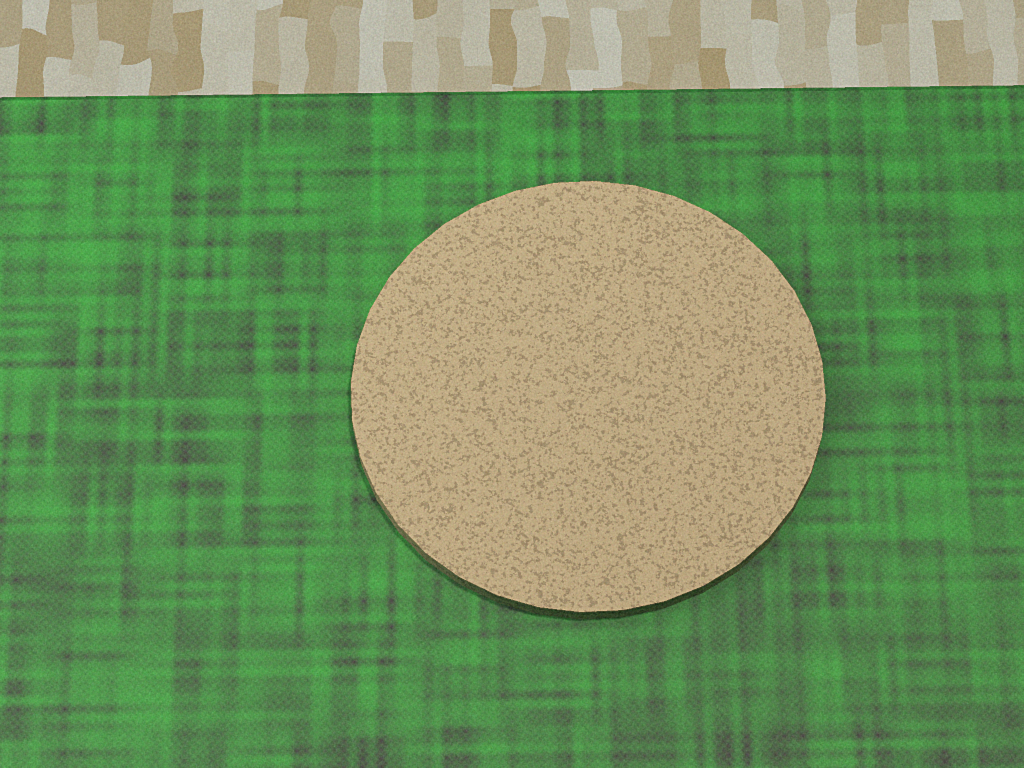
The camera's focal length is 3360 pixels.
how far away is the coaster @ [587, 400] from the surface at [640, 574]
Answer in a sentence.
It comes to 1.5 inches.
Estimate the distance between the camera and the coaster @ [587, 400]. Tell me briefly.
26.4 inches from the camera.
camera to the surface at [640, 574] distance pls
Tell me briefly.
25.8 inches or so.
depth from camera for the surface at [700, 573]
Tell me briefly.
25.8 inches or so.
What's nearer the camera in this picture, the surface at [266, 20] or the surface at [735, 538]? Tell me briefly.
The surface at [735, 538].
Camera-to-surface at [947, 344] range? Answer in a sentence.
It's 26.7 inches away.
